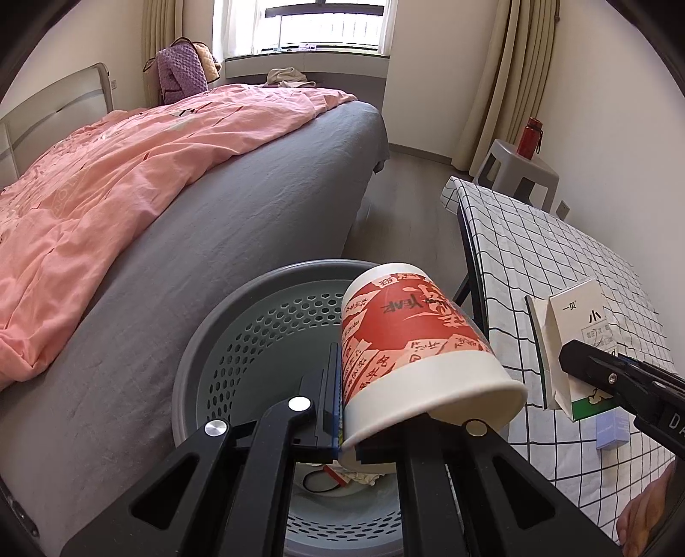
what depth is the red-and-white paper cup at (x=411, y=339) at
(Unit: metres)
0.08
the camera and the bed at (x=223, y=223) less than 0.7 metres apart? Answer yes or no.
yes
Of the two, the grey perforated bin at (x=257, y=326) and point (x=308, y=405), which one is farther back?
grey perforated bin at (x=257, y=326)
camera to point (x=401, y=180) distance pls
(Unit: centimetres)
146
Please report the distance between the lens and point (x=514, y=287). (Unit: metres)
0.28
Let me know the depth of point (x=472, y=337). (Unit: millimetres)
81
